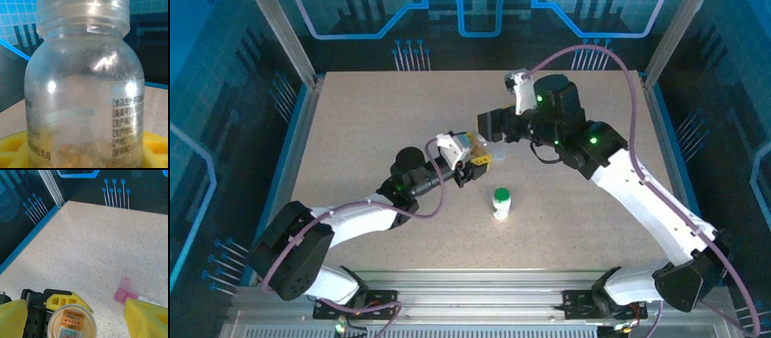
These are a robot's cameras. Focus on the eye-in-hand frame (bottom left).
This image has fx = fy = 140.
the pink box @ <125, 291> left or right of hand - right
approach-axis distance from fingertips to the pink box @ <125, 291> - 23.6 centimeters
